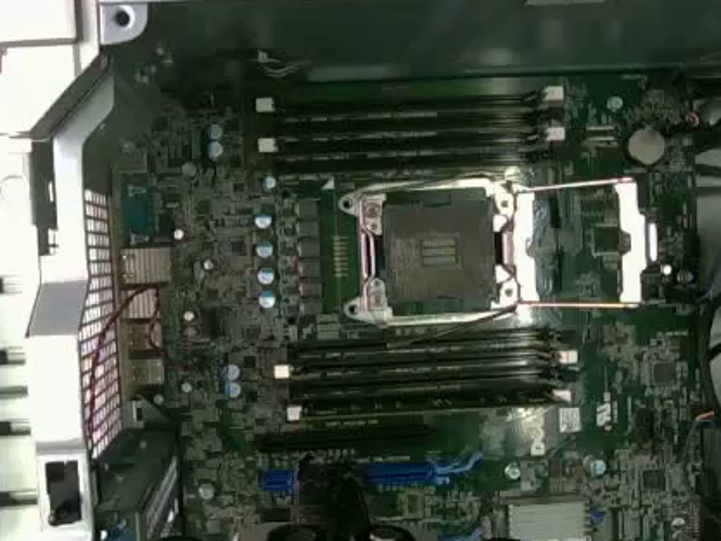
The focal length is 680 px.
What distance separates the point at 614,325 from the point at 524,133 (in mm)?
114

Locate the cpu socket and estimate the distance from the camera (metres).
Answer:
[429, 253], 0.363 metres

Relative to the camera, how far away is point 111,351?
301 mm

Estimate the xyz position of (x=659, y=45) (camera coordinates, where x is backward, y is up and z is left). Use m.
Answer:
(-0.327, 0.104, -0.137)

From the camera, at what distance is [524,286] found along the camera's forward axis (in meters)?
0.362

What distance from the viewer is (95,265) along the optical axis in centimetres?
27.7

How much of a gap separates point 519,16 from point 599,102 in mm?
123

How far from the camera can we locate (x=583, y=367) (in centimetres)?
37.7

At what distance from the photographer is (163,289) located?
335 millimetres

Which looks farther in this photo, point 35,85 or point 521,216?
point 521,216

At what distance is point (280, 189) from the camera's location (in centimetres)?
35.5

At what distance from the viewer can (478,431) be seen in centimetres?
37.1

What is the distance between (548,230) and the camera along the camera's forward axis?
1.219 ft

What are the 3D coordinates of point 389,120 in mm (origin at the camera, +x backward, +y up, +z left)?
(-360, 78, -15)

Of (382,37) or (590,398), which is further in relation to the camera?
(590,398)

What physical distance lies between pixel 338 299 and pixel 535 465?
14.0 centimetres

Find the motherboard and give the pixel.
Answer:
(267, 289)

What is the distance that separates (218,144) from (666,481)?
0.989 feet

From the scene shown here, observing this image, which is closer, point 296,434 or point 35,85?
point 35,85
